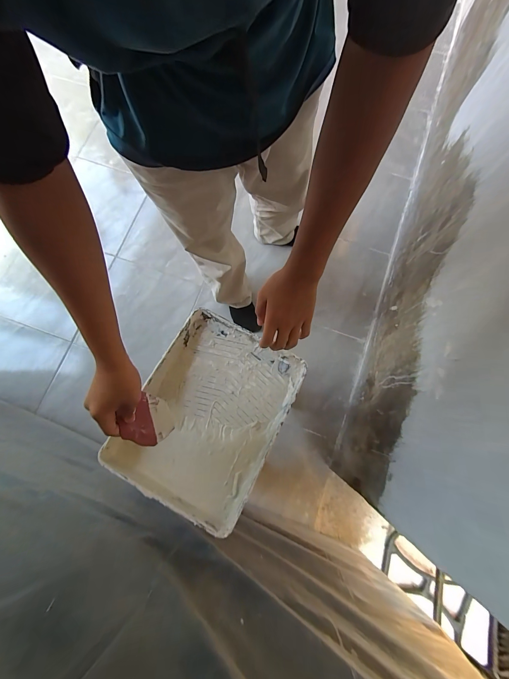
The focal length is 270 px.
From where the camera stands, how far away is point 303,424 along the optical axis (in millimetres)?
1002

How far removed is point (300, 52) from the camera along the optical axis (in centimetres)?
38.0

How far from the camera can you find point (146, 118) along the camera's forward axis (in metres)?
0.367

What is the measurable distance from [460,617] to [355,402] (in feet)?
2.372

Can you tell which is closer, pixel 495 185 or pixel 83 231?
pixel 83 231

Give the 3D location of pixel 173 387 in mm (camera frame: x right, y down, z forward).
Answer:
(-170, 102, 578)

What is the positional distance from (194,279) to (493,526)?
106.0cm

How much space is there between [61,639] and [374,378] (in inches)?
33.55

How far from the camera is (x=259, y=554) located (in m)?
0.584

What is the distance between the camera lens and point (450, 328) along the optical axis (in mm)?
571

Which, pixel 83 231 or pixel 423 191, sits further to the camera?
pixel 423 191

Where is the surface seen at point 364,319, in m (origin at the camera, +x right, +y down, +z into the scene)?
(0.438, -0.080, 1.089)

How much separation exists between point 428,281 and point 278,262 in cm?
56.5

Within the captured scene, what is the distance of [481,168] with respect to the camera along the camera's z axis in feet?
2.227

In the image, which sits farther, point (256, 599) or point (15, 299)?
point (15, 299)

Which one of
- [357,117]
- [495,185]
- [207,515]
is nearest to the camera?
[357,117]

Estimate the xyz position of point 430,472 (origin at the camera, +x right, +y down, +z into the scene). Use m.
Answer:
(0.300, 0.227, 0.469)

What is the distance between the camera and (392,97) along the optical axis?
0.244 meters

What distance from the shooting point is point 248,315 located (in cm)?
106.0

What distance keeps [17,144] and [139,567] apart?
0.516m

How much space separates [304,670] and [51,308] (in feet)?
4.160

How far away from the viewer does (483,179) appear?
2.151 feet

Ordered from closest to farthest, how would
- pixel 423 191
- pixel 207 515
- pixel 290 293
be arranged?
1. pixel 290 293
2. pixel 207 515
3. pixel 423 191
